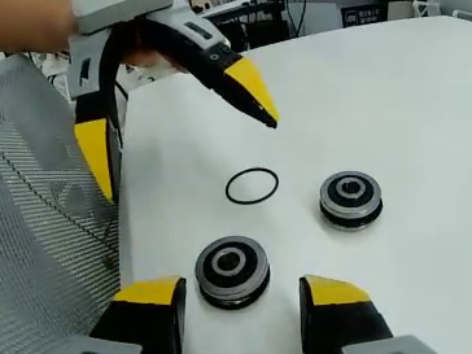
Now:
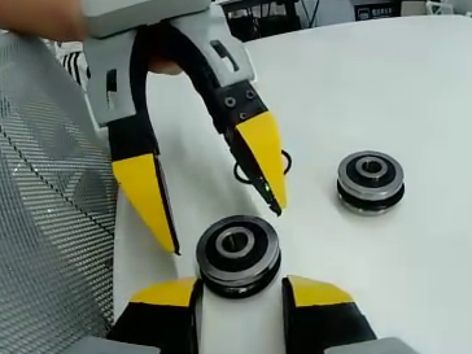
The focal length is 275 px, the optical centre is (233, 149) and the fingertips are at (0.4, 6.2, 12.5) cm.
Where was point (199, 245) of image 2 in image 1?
[197, 263]
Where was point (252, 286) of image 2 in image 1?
[246, 299]
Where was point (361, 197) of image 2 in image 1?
[341, 216]
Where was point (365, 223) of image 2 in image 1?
[346, 239]
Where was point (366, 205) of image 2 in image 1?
[347, 223]
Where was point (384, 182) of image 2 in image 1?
[363, 201]
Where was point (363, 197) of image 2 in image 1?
[344, 216]
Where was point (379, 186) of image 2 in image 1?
[358, 205]
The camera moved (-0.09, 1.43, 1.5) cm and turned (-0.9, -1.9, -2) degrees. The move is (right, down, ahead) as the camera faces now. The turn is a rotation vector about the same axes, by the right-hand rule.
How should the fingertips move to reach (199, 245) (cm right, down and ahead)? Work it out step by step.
Same point in image 1: (197, 263)
Lens distortion: too large to triangulate
Estimated depth ≈ 13.6 cm
Right of the camera ≈ -1.8 cm
Down from the camera ≈ 5.0 cm
Offset = (right, down, depth) - fingertips = (-1.8, 5.0, 13.6) - (0.4, 6.2, 12.5) = (-2.2, -1.2, 1.1) cm
Is that point where the fingertips would close? maybe
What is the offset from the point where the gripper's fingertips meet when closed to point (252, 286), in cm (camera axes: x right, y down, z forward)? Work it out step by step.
Same point in image 1: (246, 299)
Lens distortion: too large to triangulate
Estimated depth ≈ 11.7 cm
Right of the camera ≈ 0.9 cm
Down from the camera ≈ 6.4 cm
Offset = (right, down, depth) - fingertips = (0.9, 6.4, 11.7) - (0.4, 6.2, 12.5) = (0.5, 0.2, -0.8) cm
Is that point where the fingertips would close? yes
